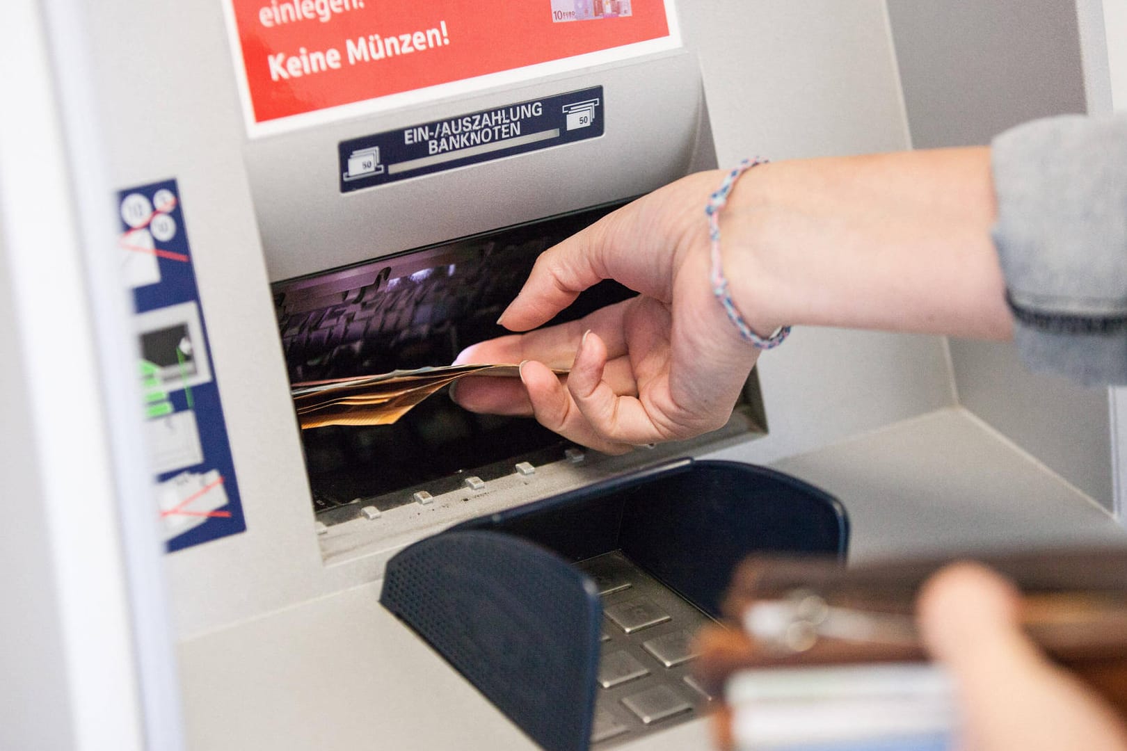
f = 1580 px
**depth from camera for the cash dispenser slot at column 421, row 336
A rough figure will do. Write numbers in words.**
six hundred sixty-three millimetres

**Range to the blue label at column 178, row 373? A rough figure will do. Write numbers in words.**
five hundred forty-seven millimetres

**What's the camera's distance to the woven friendship bracelet at column 718, row 267? A rough figure will do. Write numbers in words.**
five hundred fifty-six millimetres

**Which has more distance from the camera: the point at column 289, row 35 or the point at column 58, row 135?**
the point at column 289, row 35

**Compute the depth of the point at column 408, row 114 in camera coordinates. A rough figure will do. Write numbers in words.**
five hundred seventy-two millimetres

**Checking: how far is the woven friendship bracelet at column 718, row 267 from the cash dispenser slot at column 421, row 336? A rough figure will do. Write numbers in words.**
one hundred fifty-eight millimetres

